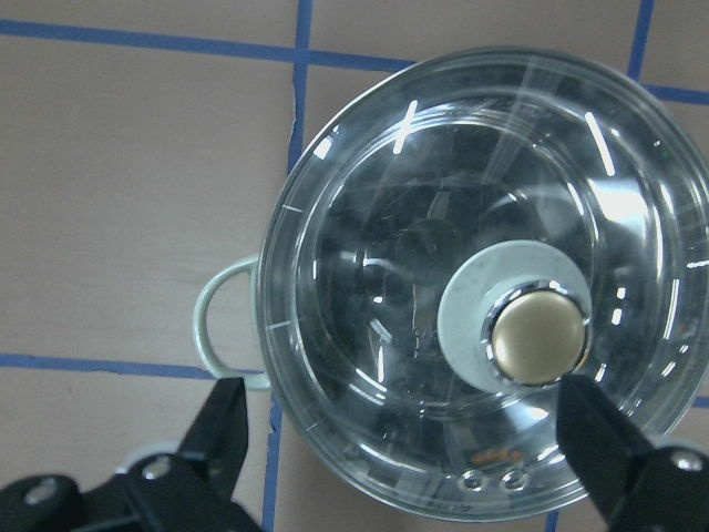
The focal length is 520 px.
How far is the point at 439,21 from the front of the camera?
37.1cm

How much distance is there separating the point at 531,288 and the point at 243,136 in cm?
25.1

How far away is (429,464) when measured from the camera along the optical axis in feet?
0.93

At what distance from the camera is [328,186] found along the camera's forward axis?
10.32 inches

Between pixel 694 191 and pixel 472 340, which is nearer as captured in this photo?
pixel 472 340

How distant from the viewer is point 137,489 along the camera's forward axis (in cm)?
9.3

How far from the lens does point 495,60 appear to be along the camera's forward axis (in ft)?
0.80

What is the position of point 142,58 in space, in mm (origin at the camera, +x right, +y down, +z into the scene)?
(-156, -145, 364)

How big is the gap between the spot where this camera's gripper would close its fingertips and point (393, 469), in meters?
0.14

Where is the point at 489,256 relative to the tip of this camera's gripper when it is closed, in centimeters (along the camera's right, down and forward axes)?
(4.4, -4.2, 6.8)

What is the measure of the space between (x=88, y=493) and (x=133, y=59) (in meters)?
0.34

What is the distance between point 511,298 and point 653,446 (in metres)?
0.10

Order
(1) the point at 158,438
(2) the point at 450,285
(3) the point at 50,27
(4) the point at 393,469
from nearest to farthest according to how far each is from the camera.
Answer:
(2) the point at 450,285 < (4) the point at 393,469 < (3) the point at 50,27 < (1) the point at 158,438

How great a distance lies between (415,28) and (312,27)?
0.07 metres

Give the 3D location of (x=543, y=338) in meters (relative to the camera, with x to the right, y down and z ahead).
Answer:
(0.071, 0.030, 0.206)

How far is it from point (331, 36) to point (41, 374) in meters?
0.33

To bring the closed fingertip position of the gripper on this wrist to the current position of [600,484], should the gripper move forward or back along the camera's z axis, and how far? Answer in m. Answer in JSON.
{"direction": "back", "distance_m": 0.041}

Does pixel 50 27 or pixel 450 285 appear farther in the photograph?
pixel 50 27

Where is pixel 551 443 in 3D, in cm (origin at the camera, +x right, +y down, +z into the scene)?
(10.3, 9.9, 28.4)

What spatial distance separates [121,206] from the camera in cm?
37.9

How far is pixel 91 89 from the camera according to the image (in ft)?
1.20

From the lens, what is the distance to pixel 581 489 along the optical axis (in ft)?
0.90

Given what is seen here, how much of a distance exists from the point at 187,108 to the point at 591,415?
340mm

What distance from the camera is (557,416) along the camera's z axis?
5.79 inches

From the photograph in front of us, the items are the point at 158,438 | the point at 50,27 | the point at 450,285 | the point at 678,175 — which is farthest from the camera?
the point at 158,438

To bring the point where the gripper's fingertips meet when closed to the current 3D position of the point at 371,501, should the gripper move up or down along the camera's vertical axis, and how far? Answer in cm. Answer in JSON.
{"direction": "down", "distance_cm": 15.8}

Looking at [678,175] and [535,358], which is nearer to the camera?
[535,358]
